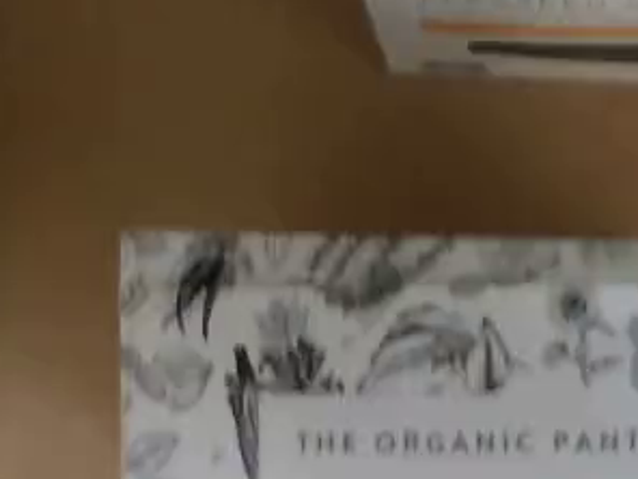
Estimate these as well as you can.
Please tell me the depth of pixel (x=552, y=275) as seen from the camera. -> 18.6 cm
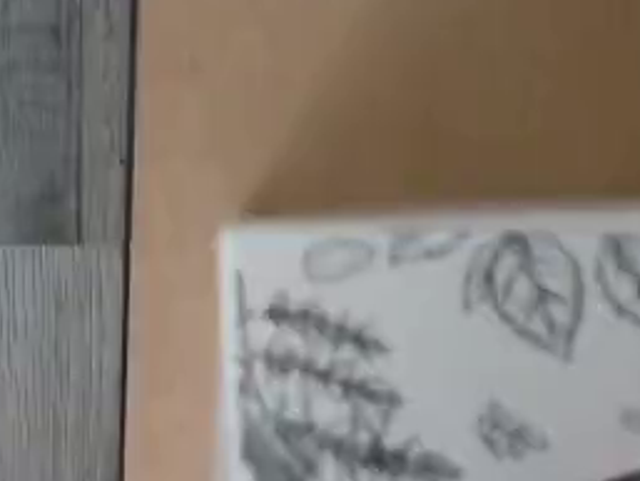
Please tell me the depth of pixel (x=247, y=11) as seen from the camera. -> 29.2 cm
